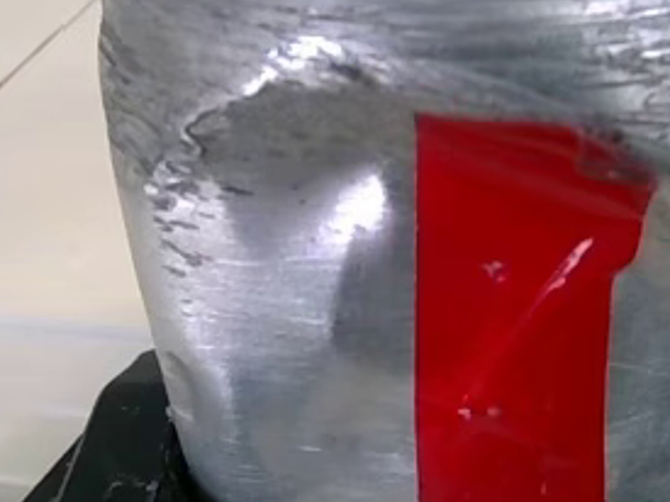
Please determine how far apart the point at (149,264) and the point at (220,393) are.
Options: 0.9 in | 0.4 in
0.4 in
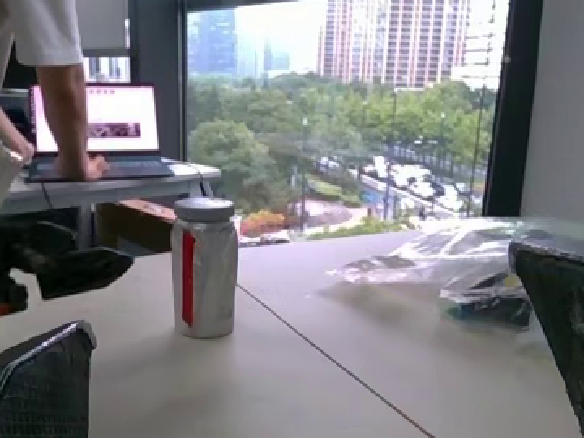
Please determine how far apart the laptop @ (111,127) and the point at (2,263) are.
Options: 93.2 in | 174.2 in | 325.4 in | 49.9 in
49.9 in
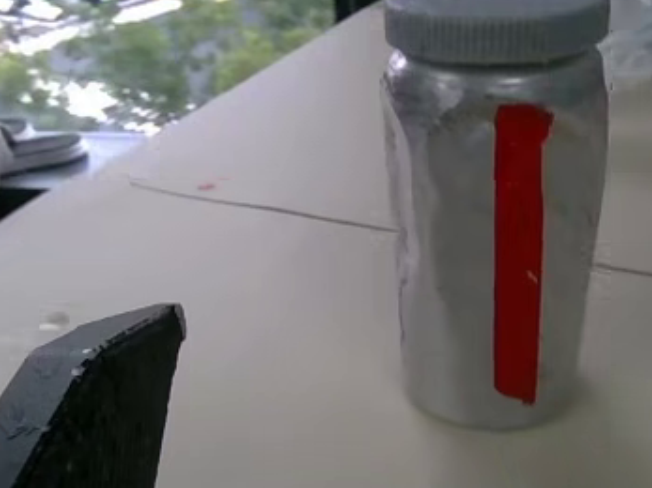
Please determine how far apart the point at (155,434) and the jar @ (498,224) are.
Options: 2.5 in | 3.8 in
3.8 in
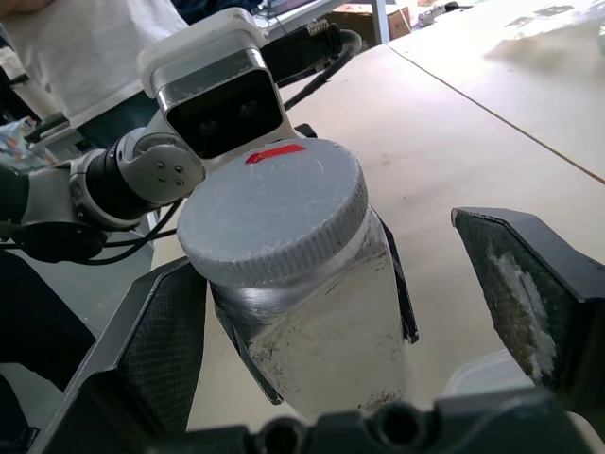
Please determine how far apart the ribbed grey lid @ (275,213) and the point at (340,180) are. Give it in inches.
0.6 in
